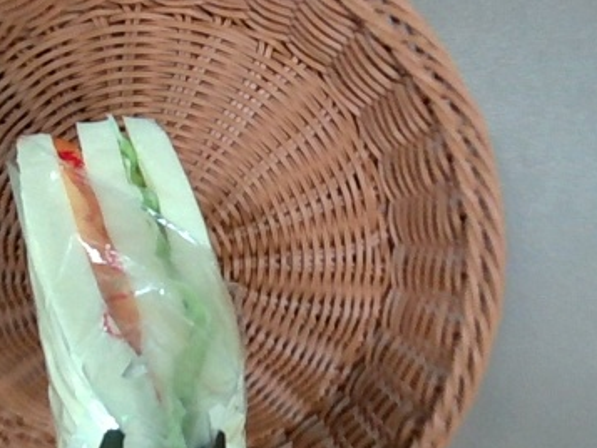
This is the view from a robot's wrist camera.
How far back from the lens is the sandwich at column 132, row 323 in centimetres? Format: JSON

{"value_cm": 17.9}

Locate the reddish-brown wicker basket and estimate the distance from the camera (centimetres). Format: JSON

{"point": [372, 171], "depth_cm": 28.8}

